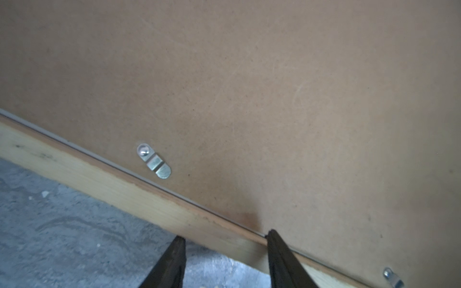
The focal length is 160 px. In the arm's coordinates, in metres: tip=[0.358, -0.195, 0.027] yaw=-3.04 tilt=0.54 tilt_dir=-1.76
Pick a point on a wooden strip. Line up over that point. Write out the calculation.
Wooden strip: at (239, 240)
Going straight down, the gripper lands at: (224, 242)
Offset right in the image ≈ 0.008 m
Offset up in the image ≈ 0.001 m
Image right, in the arm's axes = (cos(yaw), sin(yaw)) = (cos(-3.04), sin(-3.04)) = (-0.995, -0.101)
Image up, in the arm's axes = (-sin(yaw), cos(yaw)) = (0.101, -0.995)
Move = offset right × image right + offset up × image up = 0.008 × (-0.995, -0.101) + 0.001 × (0.101, -0.995) = (-0.008, -0.002) m
Target = tip + move = (0.358, -0.195) + (-0.008, -0.002) = (0.350, -0.197) m
Distance to move = √((-0.008)² + (-0.002)²) = 0.008 m
Lined up already (within 0.02 m)? 0.008 < 0.02, so yes
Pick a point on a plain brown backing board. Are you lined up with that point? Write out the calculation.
Plain brown backing board: at (295, 104)
Going straight down, the gripper lands at: (224, 242)
Offset right in the image ≈ 0.051 m
Offset up in the image ≈ 0.080 m
Image right, in the arm's axes = (cos(yaw), sin(yaw)) = (cos(-3.04), sin(-3.04)) = (-0.995, -0.101)
Image up, in the arm's axes = (-sin(yaw), cos(yaw)) = (0.101, -0.995)
Move = offset right × image right + offset up × image up = 0.051 × (-0.995, -0.101) + 0.080 × (0.101, -0.995) = (-0.043, -0.085) m
Target = tip + move = (0.358, -0.195) + (-0.043, -0.085) = (0.315, -0.280) m
Distance to move = √((-0.043)² + (-0.085)²) = 0.095 m
Lined up (within 0.02 m)? 0.095 ≥ 0.02, so no
